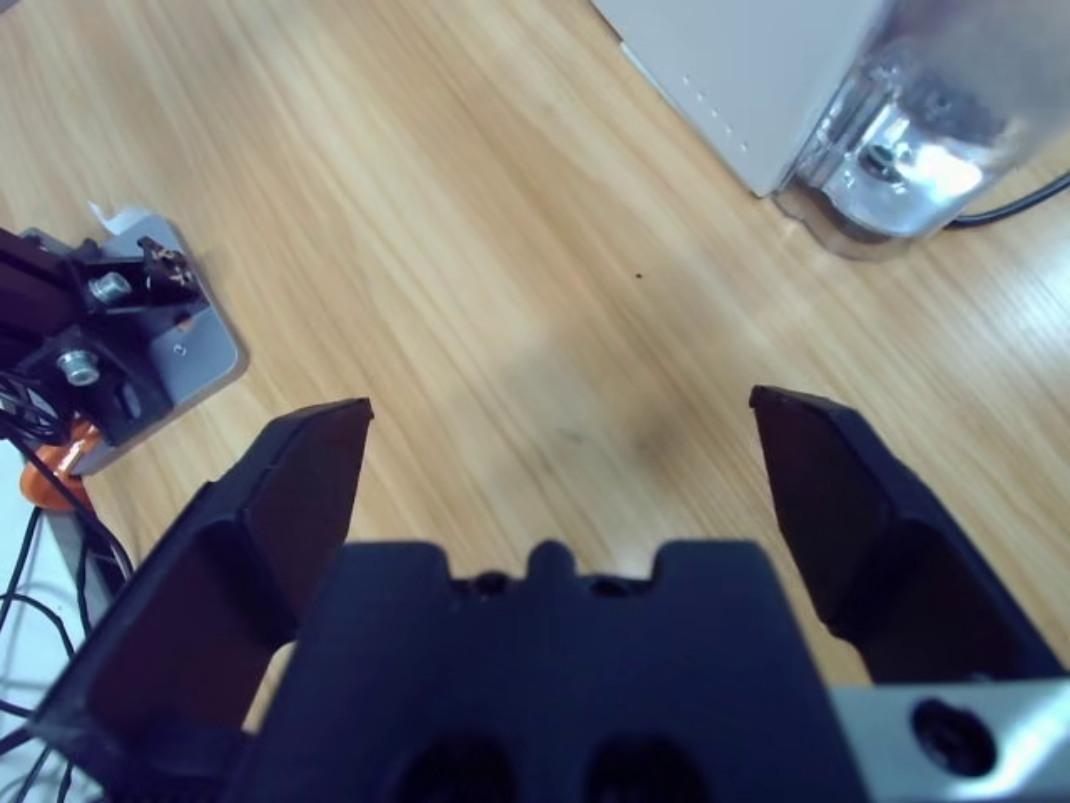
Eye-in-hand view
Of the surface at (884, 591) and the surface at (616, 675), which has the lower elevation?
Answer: The surface at (884, 591).
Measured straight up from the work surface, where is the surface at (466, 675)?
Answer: 0.195 meters.
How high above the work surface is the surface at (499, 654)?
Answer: 0.193 meters.
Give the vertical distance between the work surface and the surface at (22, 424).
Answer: 0.037 meters.
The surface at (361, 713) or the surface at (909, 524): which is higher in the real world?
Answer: The surface at (361, 713).
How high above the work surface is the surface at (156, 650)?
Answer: 0.184 meters.
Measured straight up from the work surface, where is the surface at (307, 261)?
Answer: 0.000 meters.
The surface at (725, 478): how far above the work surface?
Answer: 0.000 meters.
